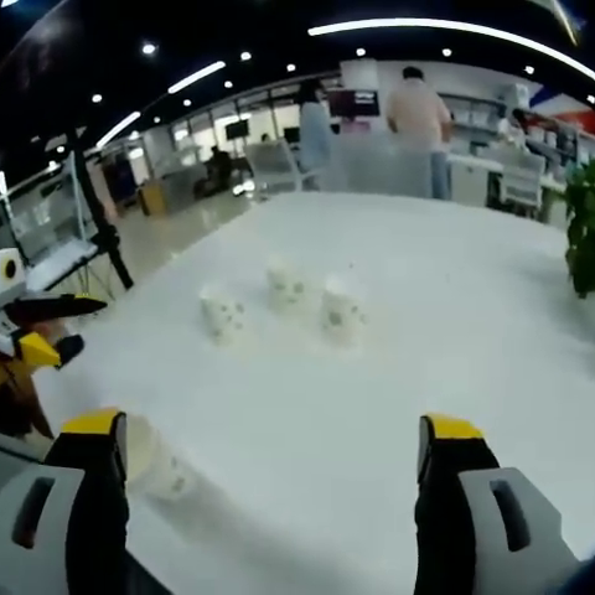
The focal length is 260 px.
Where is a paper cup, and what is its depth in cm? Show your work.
Pixel: (343, 312)
Edge pixels: (321, 311), (363, 311)
Size in pixels = 363 - 321 = 42 px
Real size ~ 5.5 cm
Depth = focal length * real size / size in pixels = 260 * 5.5 / 42 = 34.0 cm
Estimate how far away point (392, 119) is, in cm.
174.2
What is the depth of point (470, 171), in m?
1.823
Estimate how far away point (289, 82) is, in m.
3.913
